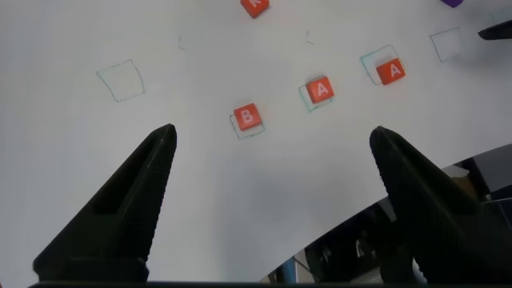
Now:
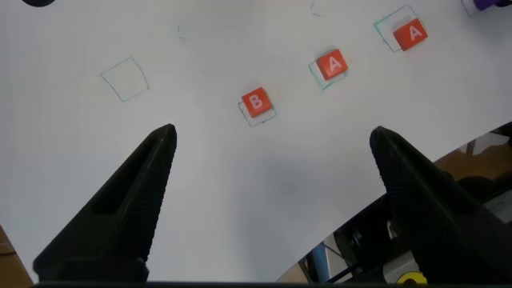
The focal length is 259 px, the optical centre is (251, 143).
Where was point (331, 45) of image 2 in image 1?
[321, 72]
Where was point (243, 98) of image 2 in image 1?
[235, 111]
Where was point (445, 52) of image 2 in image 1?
[419, 90]
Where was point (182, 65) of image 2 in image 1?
[179, 73]
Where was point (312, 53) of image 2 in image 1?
[302, 77]
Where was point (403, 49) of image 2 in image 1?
[384, 83]
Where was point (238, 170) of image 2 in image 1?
[223, 179]
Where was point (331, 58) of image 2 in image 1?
[319, 84]
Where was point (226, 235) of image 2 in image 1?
[205, 242]
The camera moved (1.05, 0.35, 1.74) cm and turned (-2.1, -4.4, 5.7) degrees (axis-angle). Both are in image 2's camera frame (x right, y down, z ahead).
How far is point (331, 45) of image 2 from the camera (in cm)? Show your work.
Match in image 1: (321, 72)
Lens distortion: small
Corrected for the turn = (321, 72) rotated by (2.1, 4.4, -5.7) degrees = (336, 52)
Disparity in y = 52 − 45 = 7 px, too small to triangulate
Depth ≈ 35.2 cm
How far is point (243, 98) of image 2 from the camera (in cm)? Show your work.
Match in image 1: (235, 111)
Lens distortion: small
Corrected for the turn = (235, 111) rotated by (2.1, 4.4, -5.7) degrees = (251, 102)
Disparity in x = 251 − 243 = 8 px, too small to triangulate
Depth ≈ 33.6 cm
